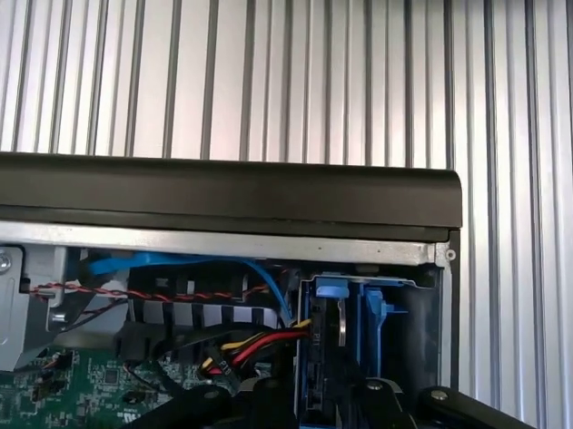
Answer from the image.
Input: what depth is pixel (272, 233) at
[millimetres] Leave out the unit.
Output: 173
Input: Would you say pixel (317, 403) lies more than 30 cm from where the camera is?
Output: No
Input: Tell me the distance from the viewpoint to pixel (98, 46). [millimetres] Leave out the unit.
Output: 382
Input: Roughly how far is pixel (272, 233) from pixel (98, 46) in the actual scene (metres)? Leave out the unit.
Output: 0.343
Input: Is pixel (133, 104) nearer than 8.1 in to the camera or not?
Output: No
